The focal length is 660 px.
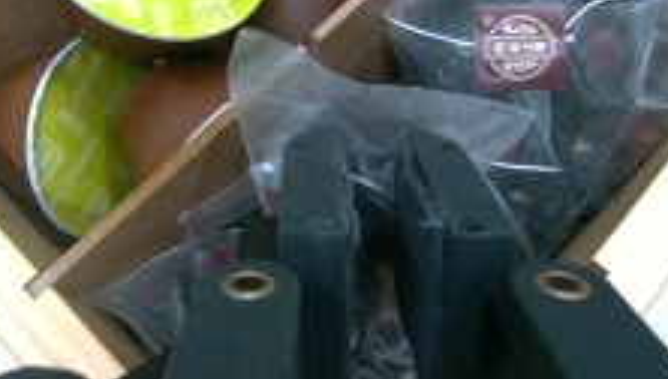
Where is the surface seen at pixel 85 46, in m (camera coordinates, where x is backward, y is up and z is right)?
(-0.154, 0.035, -0.060)

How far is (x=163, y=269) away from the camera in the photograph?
138 mm

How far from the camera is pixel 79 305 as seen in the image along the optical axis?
0.397ft

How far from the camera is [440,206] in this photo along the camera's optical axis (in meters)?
0.083

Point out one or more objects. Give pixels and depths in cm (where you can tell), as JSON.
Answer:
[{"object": "clear tea bag", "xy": [350, 118]}, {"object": "thin wooden divider", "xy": [197, 172], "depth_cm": 12.6}, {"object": "small red tag", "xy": [522, 43], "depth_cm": 14.9}]

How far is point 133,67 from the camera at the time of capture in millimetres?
169

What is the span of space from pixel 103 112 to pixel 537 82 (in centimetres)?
10.5

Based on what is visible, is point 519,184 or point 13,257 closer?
point 13,257

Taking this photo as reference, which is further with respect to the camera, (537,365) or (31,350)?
(31,350)

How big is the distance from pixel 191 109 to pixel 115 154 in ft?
0.098

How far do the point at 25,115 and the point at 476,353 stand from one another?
0.383 ft

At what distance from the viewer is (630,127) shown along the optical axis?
0.140 m

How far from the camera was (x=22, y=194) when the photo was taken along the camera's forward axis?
15.6 cm

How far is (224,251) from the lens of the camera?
142mm

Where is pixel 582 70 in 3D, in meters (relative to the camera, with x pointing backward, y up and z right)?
(-0.147, 0.027, 0.055)

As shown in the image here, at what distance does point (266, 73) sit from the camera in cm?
11.0

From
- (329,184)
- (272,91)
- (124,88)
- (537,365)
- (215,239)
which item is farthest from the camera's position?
(124,88)

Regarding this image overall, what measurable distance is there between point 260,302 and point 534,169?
0.317 feet
